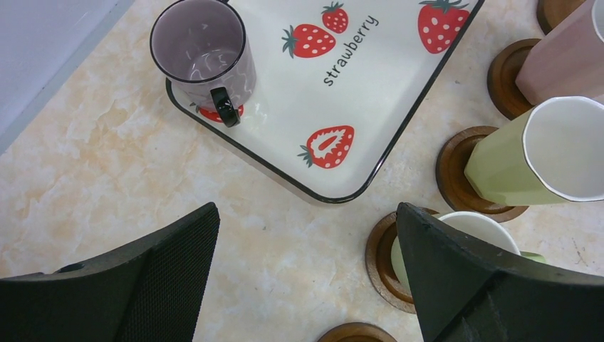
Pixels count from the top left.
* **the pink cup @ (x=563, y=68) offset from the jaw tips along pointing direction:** 7 in
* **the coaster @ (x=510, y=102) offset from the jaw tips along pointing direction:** 8 in
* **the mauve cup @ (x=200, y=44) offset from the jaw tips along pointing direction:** 10 in
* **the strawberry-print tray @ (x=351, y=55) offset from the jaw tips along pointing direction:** 11 in
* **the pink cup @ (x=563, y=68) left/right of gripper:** right
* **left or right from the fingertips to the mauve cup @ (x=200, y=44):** left
